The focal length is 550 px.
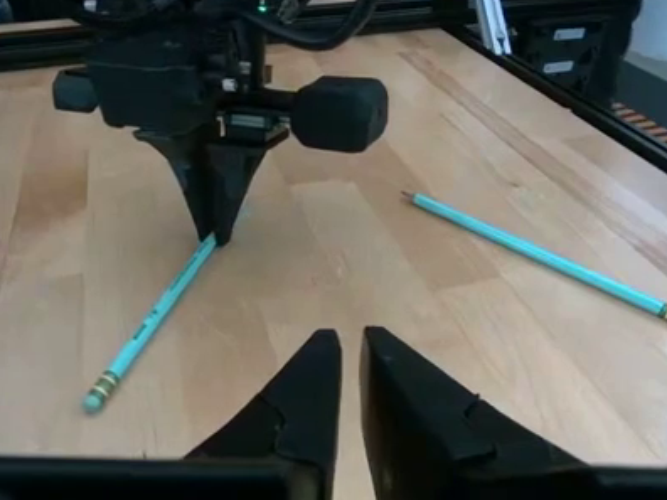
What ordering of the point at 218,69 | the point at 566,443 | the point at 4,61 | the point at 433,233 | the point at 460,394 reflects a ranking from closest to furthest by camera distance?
the point at 460,394
the point at 566,443
the point at 218,69
the point at 433,233
the point at 4,61

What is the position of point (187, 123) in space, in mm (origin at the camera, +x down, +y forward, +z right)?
(-62, 262, -71)

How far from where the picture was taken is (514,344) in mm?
283

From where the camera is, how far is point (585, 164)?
0.434 metres

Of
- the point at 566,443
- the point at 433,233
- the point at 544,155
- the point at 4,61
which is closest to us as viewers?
the point at 566,443

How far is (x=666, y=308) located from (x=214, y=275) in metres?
0.247

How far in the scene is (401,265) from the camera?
32.9 centimetres

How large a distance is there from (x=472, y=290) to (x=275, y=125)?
0.473 feet

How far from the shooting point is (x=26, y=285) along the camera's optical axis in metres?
0.301

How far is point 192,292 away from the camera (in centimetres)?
30.3

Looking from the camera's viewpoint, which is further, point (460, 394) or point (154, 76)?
point (154, 76)

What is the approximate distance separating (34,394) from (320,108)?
7.76 inches

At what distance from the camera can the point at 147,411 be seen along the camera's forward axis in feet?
0.790

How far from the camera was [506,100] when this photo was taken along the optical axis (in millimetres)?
527

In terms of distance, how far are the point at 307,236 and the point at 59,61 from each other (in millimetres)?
406

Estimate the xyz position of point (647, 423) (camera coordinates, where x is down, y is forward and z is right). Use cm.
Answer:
(7.7, 25.0, 13.9)

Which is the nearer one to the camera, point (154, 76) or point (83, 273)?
point (154, 76)

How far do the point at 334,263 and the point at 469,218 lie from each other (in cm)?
9.7

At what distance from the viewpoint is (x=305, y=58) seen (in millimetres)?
600

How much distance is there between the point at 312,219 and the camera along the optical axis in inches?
14.25

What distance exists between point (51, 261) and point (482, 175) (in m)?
0.304

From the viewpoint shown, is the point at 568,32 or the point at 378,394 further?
the point at 568,32

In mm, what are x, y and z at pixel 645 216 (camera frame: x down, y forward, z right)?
(-23, 380, 209)
